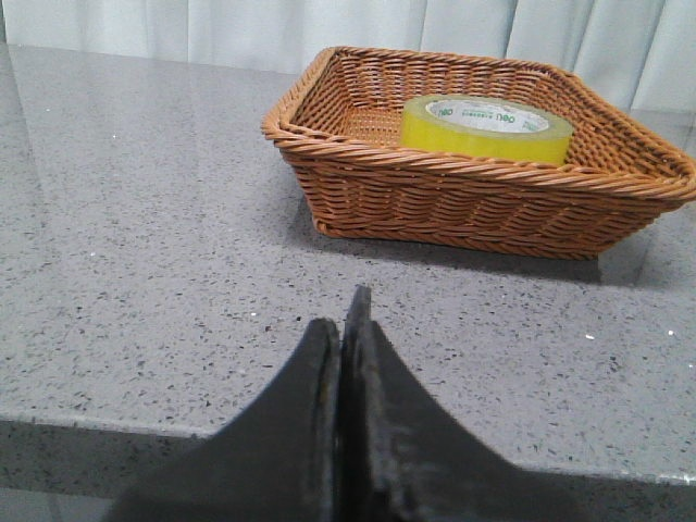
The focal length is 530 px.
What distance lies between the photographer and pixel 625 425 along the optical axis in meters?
0.20

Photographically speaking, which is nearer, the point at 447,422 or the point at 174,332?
the point at 447,422

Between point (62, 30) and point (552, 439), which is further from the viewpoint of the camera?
point (62, 30)

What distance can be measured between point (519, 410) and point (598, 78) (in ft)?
2.17

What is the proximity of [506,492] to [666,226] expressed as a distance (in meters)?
0.39

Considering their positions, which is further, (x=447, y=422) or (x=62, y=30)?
(x=62, y=30)

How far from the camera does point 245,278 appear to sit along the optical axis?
0.893 feet

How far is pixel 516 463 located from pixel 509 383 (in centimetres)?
3.4

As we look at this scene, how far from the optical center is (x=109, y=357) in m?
0.21

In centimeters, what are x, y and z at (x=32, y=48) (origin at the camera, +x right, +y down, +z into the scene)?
(-43.9, -26.1, 74.4)

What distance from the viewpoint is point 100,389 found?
0.20 metres

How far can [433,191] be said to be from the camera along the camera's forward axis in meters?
0.28

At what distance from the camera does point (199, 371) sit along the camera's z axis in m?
0.21

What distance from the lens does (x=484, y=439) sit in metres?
0.20

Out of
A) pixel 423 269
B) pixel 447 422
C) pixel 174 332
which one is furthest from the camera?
pixel 423 269

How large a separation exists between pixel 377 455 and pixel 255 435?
0.02 m

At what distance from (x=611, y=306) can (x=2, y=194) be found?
36.4 centimetres

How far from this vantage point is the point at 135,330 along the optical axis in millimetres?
230

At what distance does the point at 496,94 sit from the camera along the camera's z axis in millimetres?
558

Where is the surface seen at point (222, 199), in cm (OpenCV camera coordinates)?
(-8.5, -2.5, 35.7)

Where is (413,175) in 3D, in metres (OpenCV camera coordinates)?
(0.033, -0.031, 0.268)

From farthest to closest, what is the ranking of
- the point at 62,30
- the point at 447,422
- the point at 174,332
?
the point at 62,30
the point at 174,332
the point at 447,422

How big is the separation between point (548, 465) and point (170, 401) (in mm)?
136
